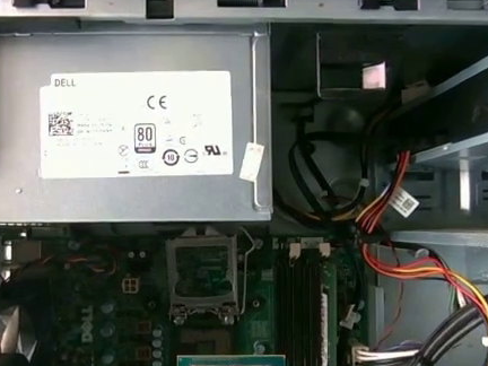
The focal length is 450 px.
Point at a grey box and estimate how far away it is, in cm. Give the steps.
Position in the image: (1, 190)
Endpoints: (100, 27), (101, 221)
Span in pixels = sqrt((101 - 100)**2 + (221 - 27)**2) = 194 px
Real span ~ 7.9 cm
Distance from the camera = focal length * real span / span in pixels = 450 * 7.9 / 194 = 18.3 cm
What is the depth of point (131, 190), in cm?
18.3
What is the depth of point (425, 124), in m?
0.274
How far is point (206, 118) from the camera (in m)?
0.184
